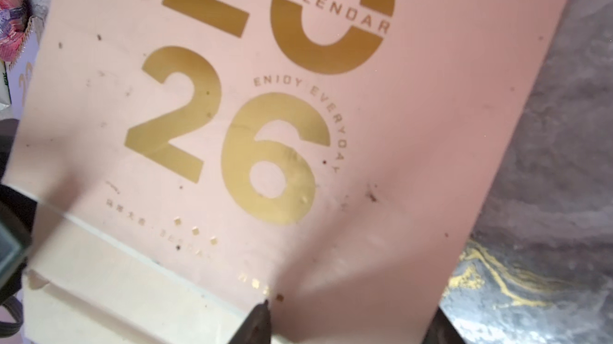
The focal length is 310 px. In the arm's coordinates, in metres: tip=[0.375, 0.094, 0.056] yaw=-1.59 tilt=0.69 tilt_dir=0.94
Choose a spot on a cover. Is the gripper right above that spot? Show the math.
Cover: pixel (280, 62)
Going straight down, the gripper lands at: (342, 320)
Error right in the picture ≈ -0.015 m
Error up in the picture ≈ 0.072 m
Picture right, in the arm's axes = (cos(yaw), sin(yaw)) = (cos(-1.59), sin(-1.59)) = (-0.019, -1.000)
Picture up, in the arm's axes = (-sin(yaw), cos(yaw)) = (1.000, -0.019)
Move = error right · picture right + error up · picture up = -0.015 · (-0.019, -1.000) + 0.072 · (1.000, -0.019) = (0.072, 0.014) m
Target = tip + move = (0.375, 0.094) + (0.072, 0.014) = (0.447, 0.108) m
Distance to move = √(0.072² + 0.014²) = 0.073 m
Lined up (within 0.02 m)? 0.073 ≥ 0.02, so no
